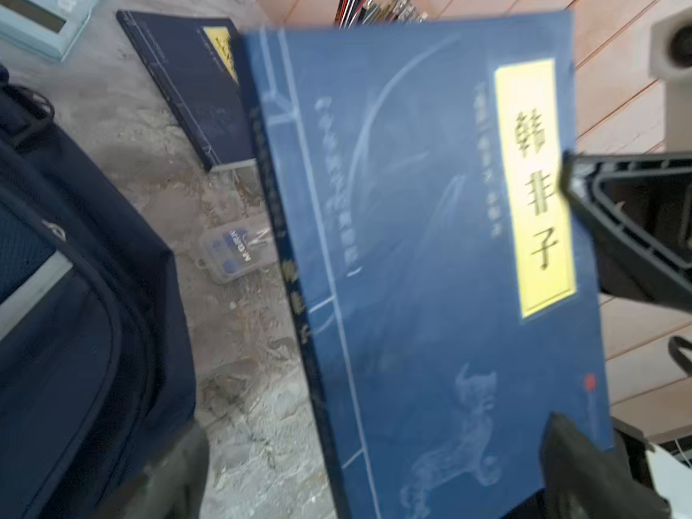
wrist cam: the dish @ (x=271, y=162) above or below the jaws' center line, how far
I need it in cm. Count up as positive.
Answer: No dish in this image
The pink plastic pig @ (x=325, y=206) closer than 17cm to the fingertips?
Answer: Not visible
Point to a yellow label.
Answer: (x=538, y=203)
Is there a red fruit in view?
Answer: No
